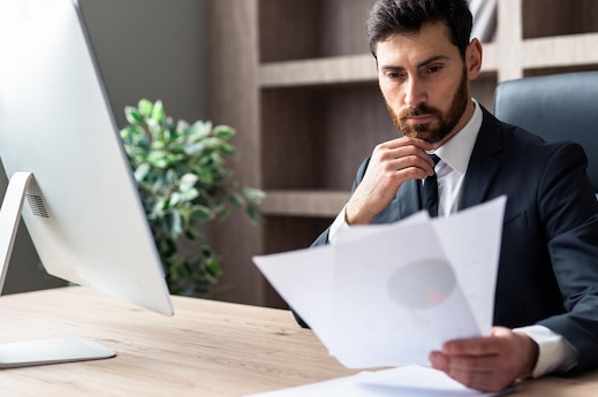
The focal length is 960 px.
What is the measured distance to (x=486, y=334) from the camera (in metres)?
1.06

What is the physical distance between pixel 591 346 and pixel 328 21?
3.06 m

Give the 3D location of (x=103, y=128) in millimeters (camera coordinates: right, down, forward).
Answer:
(-241, -86, 1177)

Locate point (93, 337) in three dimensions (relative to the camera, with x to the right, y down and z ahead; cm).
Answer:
(-33, 22, 153)

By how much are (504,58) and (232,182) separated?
134 centimetres

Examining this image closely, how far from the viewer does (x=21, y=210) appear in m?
1.42

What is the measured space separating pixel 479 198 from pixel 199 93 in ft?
8.73

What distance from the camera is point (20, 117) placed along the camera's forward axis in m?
1.41

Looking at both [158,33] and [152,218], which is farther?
[158,33]

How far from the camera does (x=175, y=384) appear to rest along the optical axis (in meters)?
1.20

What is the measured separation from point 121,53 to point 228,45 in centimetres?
46

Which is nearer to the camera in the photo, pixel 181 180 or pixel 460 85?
pixel 460 85

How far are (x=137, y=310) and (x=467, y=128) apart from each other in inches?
27.1

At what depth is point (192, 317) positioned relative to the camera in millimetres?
1694

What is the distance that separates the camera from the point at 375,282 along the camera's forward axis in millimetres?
979

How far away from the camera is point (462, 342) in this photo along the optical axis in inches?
41.3

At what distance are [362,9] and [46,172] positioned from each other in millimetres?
2770

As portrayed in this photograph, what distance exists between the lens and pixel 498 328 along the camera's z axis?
1.13 meters

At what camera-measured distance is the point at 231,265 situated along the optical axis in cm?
402

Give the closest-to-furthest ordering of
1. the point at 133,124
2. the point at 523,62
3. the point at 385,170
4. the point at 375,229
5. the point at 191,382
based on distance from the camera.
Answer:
1. the point at 375,229
2. the point at 191,382
3. the point at 385,170
4. the point at 523,62
5. the point at 133,124

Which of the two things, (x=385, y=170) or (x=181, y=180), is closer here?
(x=385, y=170)

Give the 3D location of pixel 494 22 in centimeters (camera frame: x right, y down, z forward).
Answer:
(67, -61, 328)

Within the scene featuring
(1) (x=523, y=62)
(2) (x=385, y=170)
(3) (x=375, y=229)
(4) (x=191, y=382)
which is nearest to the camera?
(3) (x=375, y=229)
